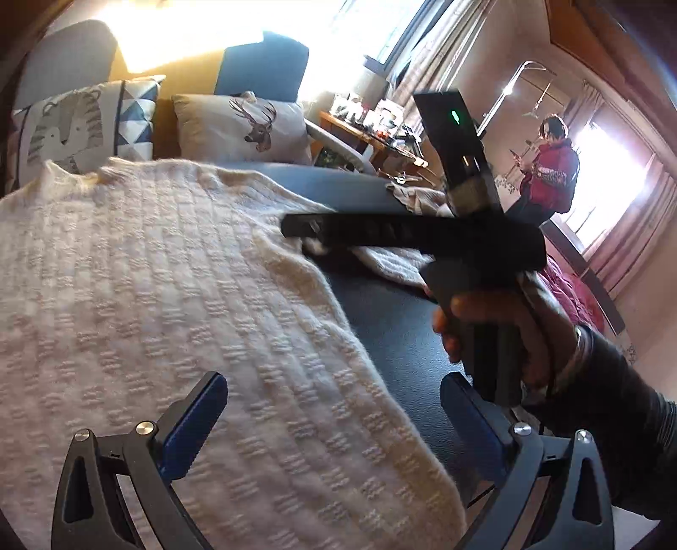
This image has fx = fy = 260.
Query: How much distance separates the camera from the spot at x=496, y=287 (metres)? A rough figure will do. Just the number.
Result: 0.11
Query: Assess if the spot at x=380, y=170 is at a larger distance from the camera than the sweater near x=169, y=296. (yes/no)
Result: yes
Query: i need the depth for the spot at x=474, y=308
I need it in metres. A rough figure will do. Just the number.
Result: 0.11
Query: Which lies at a shorter distance from the camera: the spot at x=191, y=394 or the spot at x=217, y=203?
Result: spot at x=191, y=394
Query: Identify whichever of the spot at x=410, y=91 and the spot at x=378, y=395 lies farther from the camera.
Result: spot at x=410, y=91
